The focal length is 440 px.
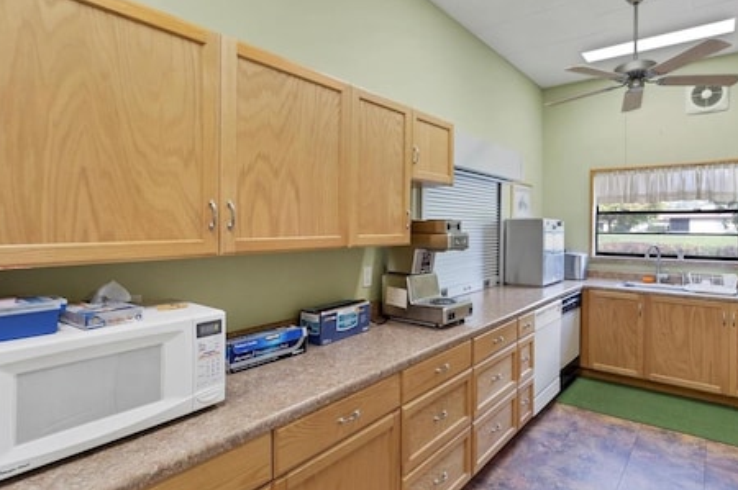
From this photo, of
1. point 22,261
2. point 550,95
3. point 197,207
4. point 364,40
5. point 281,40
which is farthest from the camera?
point 550,95

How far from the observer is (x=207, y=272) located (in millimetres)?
2030

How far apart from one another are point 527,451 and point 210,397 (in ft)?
7.71

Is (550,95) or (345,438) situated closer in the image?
(345,438)

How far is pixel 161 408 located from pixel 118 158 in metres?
0.75

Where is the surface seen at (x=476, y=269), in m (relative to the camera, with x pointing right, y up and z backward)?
(0.99, -0.21, -3.91)

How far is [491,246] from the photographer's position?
163 inches

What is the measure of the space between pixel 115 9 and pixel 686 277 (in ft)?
16.0

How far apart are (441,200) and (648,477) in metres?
2.24

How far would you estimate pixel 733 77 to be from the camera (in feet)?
7.85

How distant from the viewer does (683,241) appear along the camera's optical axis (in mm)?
4179

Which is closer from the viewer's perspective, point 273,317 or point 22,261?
point 22,261

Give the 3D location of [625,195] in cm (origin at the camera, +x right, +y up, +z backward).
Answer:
(279, 53, -443)

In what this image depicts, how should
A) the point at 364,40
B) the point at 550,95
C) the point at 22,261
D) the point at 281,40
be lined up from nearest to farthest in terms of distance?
the point at 22,261 < the point at 281,40 < the point at 364,40 < the point at 550,95

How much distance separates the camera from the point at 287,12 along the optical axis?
228 centimetres

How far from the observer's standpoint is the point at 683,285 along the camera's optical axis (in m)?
3.99

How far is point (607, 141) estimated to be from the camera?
14.8 feet

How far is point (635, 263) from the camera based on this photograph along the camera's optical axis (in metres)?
4.44

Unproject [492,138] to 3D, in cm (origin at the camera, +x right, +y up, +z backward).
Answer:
(122, 104, -409)

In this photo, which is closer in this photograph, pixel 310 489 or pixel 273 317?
pixel 310 489

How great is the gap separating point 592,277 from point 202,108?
444 cm

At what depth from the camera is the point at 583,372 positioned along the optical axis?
14.1 ft

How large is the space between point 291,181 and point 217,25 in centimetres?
79
